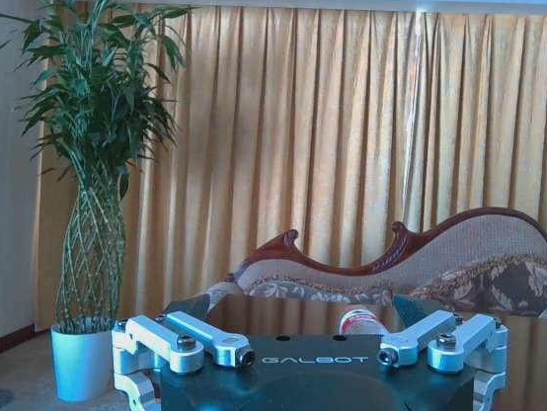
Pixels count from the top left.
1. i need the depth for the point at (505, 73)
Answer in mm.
2500 millimeters.
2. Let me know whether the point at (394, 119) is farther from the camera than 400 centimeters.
No.
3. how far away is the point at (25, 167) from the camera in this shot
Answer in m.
2.554 meters.
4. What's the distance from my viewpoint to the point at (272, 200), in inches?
101.9 inches.
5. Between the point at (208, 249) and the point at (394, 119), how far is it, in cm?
150.5 centimeters.
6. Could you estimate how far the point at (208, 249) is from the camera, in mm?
2646 millimeters.
